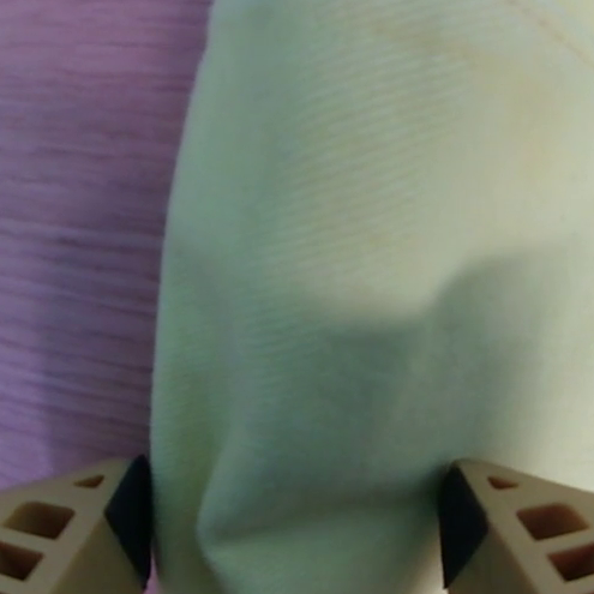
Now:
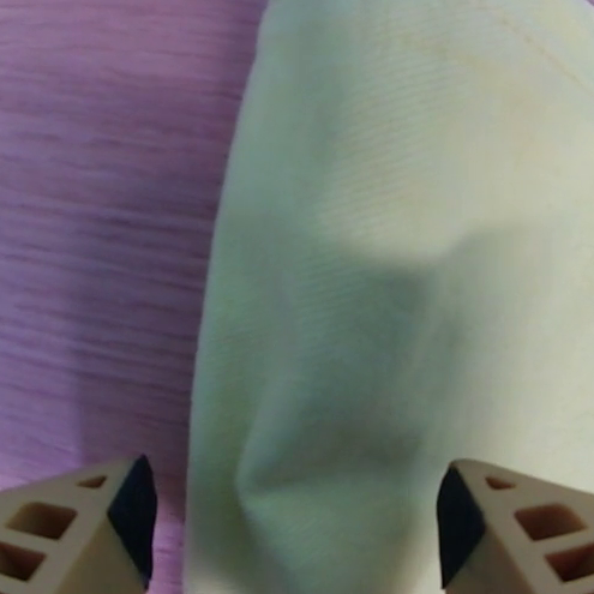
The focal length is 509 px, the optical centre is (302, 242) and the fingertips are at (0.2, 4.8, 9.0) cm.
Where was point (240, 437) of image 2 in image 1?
[201, 484]
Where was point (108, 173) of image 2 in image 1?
[53, 186]
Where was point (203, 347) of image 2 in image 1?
[158, 385]
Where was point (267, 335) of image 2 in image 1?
[225, 374]
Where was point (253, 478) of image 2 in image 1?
[214, 529]
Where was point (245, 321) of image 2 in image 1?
[203, 358]
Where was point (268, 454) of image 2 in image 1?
[226, 510]
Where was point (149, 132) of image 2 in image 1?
[95, 138]
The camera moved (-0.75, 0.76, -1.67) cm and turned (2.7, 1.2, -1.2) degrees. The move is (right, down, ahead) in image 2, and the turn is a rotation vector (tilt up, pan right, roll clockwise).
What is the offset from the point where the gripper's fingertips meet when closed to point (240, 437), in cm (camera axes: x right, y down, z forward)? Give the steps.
Same point in image 1: (201, 484)
Lens distortion: too large to triangulate
Depth by eye ~ 9.9 cm
Right of the camera ~ -1.3 cm
Down from the camera ~ 4.1 cm
Offset = (right, down, depth) - fingertips = (-1.3, 4.1, 9.9) - (0.2, 4.8, 9.0) = (-1.5, -0.7, 0.9) cm
If I closed now, would that point be between the fingertips? maybe
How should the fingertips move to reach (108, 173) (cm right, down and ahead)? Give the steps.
Same point in image 1: (53, 186)
Lens distortion: too large to triangulate
Depth by eye ~ 10.6 cm
Right of the camera ~ -4.3 cm
Down from the camera ~ -1.5 cm
Offset = (right, down, depth) - fingertips = (-4.3, -1.5, 10.6) - (0.2, 4.8, 9.0) = (-4.5, -6.3, 1.6) cm
If I closed now, would that point be between the fingertips? no
